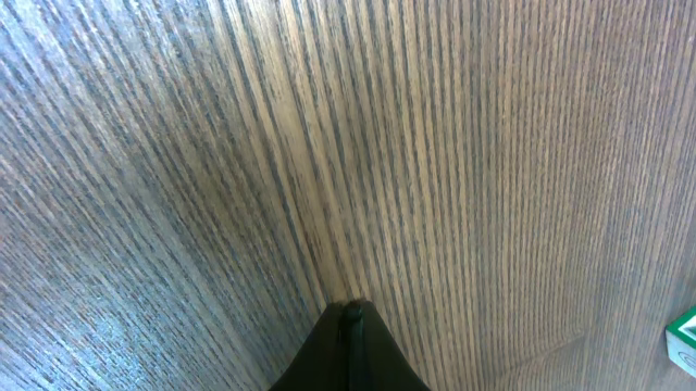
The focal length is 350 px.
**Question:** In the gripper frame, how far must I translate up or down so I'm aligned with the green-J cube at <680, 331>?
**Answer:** Down by 5.4cm

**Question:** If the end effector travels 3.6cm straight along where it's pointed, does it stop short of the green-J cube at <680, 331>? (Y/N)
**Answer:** Y

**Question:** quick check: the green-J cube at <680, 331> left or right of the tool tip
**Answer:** Right

